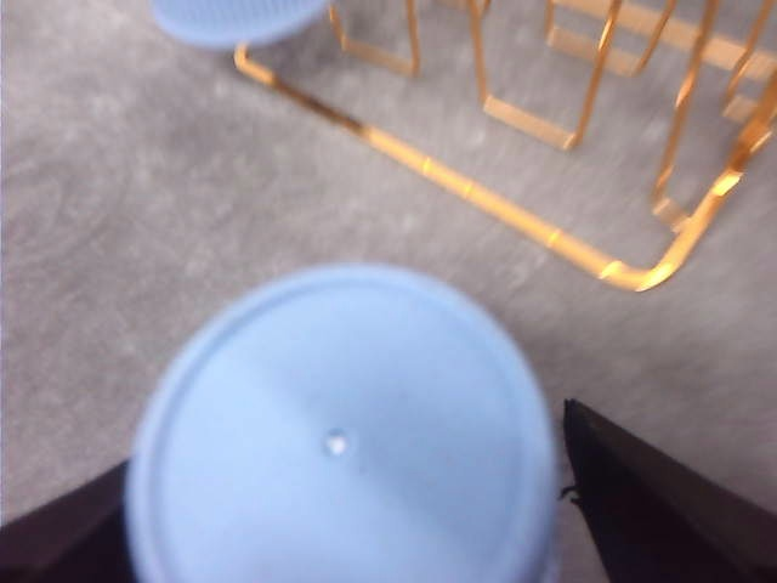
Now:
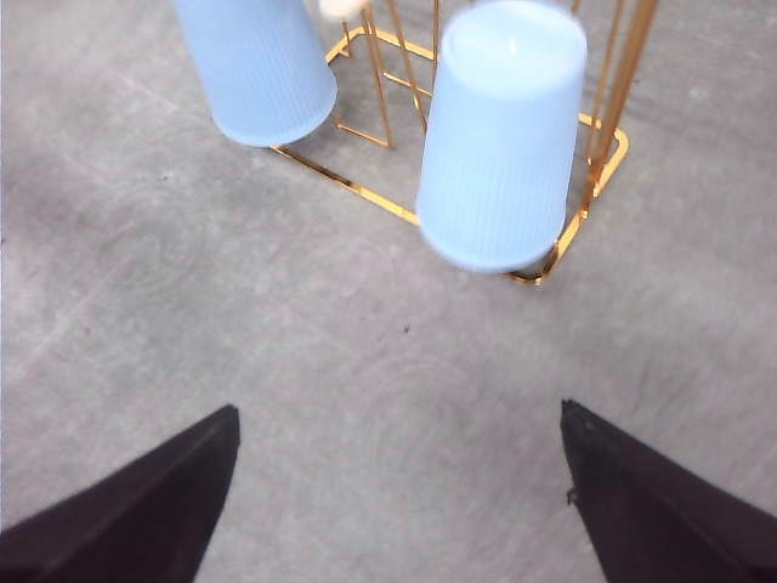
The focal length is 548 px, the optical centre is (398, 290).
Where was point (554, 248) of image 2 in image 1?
[680, 232]
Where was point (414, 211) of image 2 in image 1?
[446, 167]
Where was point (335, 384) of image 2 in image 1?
hidden
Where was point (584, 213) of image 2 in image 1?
[732, 177]
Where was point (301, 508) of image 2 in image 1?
out of view
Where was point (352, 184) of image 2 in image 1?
[355, 123]
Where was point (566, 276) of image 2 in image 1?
[701, 280]
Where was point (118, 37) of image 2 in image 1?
out of view
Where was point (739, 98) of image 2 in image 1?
out of view
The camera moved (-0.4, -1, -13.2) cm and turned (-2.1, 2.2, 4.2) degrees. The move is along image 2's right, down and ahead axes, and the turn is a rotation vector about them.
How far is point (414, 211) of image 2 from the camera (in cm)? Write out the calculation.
Same point in image 1: (446, 167)
Lens distortion: small
Corrected for the turn = (446, 167) rotated by (2.1, -2.2, -4.2) degrees = (415, 144)
Shift in y = 144 - 211 = -67 px
Pixels from centre = 144 - 290 = -146 px
Depth = (focal length * move down - pixels from centre * move ahead) / shift = (548 * (-1) - (-146) * (-13.2)) / (-67) = (-548 - 1927.2) / (-67) = -2475.2 / (-67) = 36.9 cm
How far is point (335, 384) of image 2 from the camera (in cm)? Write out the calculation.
Same point in image 1: hidden, so can't triangulate
Estimated depth ≈ 31.8 cm
